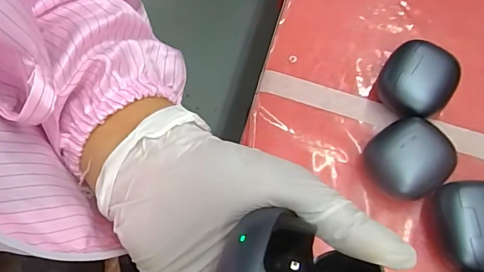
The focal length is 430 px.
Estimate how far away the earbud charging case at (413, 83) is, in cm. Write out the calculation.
Opposite edges: (377, 78), (460, 78)
True size ~ 6.0 cm
Size in pixels = 460 - 377 = 83 px
Distance from the camera = focal length * true size / size in pixels = 430 * 6.0 / 83 = 31.1 cm
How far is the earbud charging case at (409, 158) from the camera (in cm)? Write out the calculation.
Opposite edges: (377, 184), (443, 133)
True size ~ 5.5 cm
Size in pixels = sqrt((443 - 377)**2 + (184 - 133)**2) = 83 px
Distance from the camera = focal length * true size / size in pixels = 430 * 5.5 / 83 = 28.5 cm
